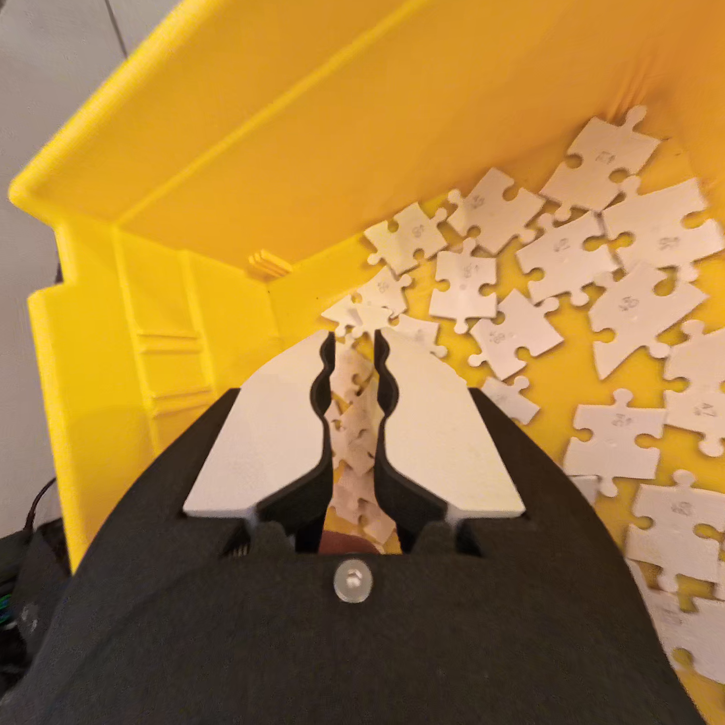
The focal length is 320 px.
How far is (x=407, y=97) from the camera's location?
0.093 metres

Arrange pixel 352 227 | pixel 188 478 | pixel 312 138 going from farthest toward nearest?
1. pixel 352 227
2. pixel 312 138
3. pixel 188 478

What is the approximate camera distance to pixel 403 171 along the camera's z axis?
123 millimetres

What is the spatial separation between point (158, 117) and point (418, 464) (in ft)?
0.361

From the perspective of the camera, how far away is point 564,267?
125 mm

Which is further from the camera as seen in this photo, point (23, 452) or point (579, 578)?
point (23, 452)

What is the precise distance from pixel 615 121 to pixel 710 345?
0.283ft

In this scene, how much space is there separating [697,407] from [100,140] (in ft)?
0.661

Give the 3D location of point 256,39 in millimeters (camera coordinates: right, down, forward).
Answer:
(-24, -74, 71)

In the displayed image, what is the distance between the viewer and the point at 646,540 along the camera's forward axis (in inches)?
4.67

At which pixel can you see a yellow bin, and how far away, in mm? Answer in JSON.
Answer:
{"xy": [263, 150], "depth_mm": 99}

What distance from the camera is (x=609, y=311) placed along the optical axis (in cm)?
12.0

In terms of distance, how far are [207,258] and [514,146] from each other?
0.449 feet

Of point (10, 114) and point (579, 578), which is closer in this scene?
point (579, 578)

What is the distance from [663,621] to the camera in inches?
4.65

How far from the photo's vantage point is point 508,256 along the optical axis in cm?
13.4

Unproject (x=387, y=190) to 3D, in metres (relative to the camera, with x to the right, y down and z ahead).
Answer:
(0.010, -0.072, 0.132)

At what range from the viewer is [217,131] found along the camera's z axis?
8.9 centimetres
